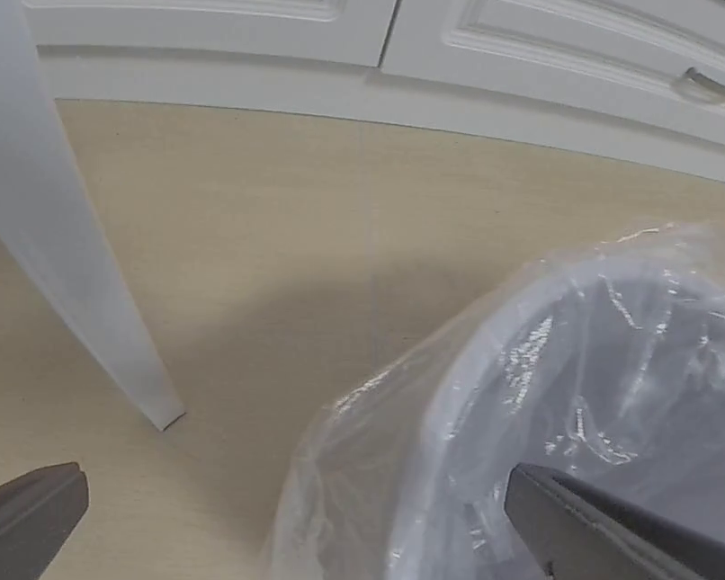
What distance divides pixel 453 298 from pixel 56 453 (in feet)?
1.20

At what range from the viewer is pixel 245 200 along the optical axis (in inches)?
17.10

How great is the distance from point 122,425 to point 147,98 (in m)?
0.35

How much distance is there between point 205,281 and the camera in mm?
390

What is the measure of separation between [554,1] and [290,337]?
0.39 metres

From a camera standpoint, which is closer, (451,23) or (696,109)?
(451,23)

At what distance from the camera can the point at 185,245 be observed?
400 millimetres

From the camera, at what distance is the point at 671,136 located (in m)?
0.55

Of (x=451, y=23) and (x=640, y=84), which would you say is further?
(x=640, y=84)

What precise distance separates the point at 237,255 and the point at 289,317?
0.245ft

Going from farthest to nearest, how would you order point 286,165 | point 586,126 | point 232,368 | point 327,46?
point 586,126 > point 286,165 > point 327,46 > point 232,368

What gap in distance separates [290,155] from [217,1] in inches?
6.82

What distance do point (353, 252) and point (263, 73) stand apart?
207 mm

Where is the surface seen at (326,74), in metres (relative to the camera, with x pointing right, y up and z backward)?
(-0.034, 0.221, -0.448)

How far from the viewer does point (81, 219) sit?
10.6 cm

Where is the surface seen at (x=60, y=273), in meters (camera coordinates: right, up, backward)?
(-0.085, 0.003, -0.115)

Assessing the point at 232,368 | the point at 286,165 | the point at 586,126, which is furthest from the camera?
the point at 586,126

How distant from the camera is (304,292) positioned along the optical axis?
1.342 feet

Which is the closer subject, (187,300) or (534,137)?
(187,300)

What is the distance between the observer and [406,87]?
1.547ft

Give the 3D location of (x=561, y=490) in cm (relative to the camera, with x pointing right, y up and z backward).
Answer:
(3.9, -3.9, -8.6)

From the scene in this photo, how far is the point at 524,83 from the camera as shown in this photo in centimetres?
46.1

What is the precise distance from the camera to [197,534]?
1.000ft
